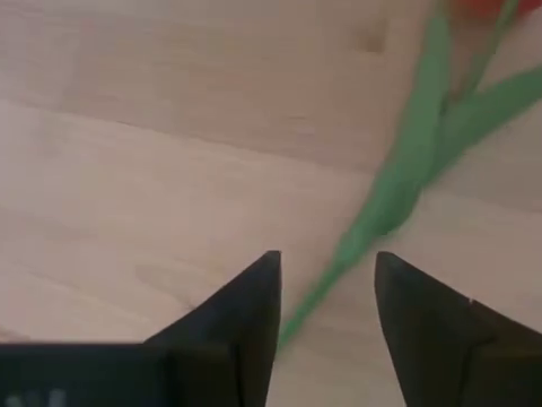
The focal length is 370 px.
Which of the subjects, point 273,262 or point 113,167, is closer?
point 273,262

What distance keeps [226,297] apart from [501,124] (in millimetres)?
108

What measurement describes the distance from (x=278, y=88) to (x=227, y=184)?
0.041m

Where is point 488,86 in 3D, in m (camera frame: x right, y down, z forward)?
(0.075, -0.040, 0.120)

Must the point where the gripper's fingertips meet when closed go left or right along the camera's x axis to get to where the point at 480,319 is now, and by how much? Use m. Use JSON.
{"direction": "right", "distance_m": 0.019}

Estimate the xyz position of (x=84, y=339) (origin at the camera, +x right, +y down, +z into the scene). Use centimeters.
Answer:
(-7.3, 5.4, 14.9)

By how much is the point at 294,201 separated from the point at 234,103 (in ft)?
0.146

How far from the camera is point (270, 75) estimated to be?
0.139 m

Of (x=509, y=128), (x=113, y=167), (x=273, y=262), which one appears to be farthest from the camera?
(x=113, y=167)

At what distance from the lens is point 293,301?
131mm

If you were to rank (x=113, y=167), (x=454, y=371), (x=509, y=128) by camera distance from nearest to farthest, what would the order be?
1. (x=454, y=371)
2. (x=509, y=128)
3. (x=113, y=167)

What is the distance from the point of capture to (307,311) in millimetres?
130

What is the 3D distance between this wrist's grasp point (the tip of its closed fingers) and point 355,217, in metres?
0.026

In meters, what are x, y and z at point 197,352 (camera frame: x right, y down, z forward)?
(-0.007, 0.015, 0.037)

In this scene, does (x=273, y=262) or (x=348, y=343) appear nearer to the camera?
(x=273, y=262)

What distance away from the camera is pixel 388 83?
0.421ft

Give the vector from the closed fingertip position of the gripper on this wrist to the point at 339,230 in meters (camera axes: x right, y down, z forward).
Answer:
(0.006, -0.008, 0.021)

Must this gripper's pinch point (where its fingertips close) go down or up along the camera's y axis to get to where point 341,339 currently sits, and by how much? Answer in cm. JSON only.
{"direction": "down", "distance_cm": 3.0}

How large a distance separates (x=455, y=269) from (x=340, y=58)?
0.085 meters

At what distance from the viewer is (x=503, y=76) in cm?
12.0

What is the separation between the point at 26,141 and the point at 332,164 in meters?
0.130

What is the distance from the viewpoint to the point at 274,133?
5.38 inches

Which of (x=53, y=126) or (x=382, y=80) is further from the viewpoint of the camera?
(x=53, y=126)

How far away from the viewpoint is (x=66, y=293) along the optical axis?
0.500 ft

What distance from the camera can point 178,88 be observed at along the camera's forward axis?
147 millimetres

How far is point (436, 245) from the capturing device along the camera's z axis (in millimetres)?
121

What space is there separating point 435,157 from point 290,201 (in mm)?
52
